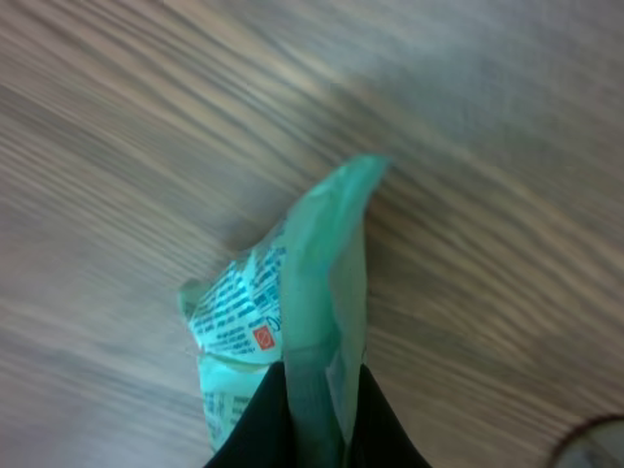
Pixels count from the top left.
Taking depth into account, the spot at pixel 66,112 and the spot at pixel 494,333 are 21.3 centimetres apart.
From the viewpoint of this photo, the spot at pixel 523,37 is 15.6 centimetres away.
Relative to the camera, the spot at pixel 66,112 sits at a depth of 18.4 centimetres.
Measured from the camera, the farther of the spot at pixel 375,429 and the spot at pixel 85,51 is the spot at pixel 85,51.
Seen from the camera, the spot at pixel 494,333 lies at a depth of 18.9 centimetres.
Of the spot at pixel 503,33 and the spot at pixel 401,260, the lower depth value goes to the spot at pixel 503,33.
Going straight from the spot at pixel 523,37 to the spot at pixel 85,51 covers 17.5 centimetres.
